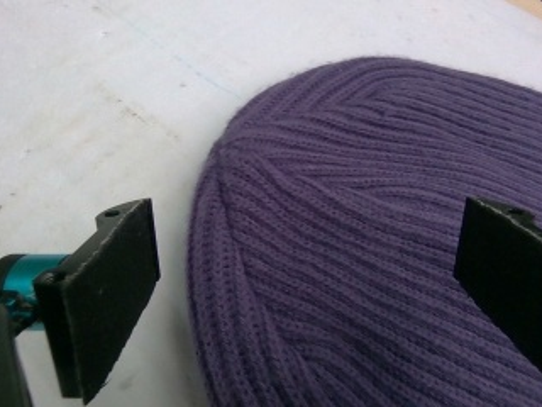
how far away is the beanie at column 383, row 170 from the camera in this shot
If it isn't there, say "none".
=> It's 144mm away.
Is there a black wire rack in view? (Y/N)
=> N
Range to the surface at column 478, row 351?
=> About 98mm.
